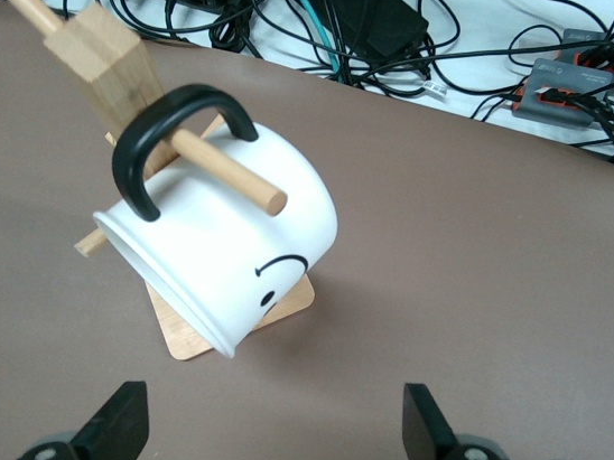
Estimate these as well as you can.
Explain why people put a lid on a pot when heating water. A lid traps heat and steam, so the water boils faster.
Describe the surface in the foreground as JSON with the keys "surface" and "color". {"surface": "flat, smooth tabletop", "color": "brown"}
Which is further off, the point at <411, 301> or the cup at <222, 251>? the point at <411, 301>
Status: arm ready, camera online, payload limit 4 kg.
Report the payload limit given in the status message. The payload limit is 4 kg.
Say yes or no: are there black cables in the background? Yes, there are.
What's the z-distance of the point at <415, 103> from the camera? 54.8 centimetres
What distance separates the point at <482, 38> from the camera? 59.4 centimetres
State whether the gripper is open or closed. Open
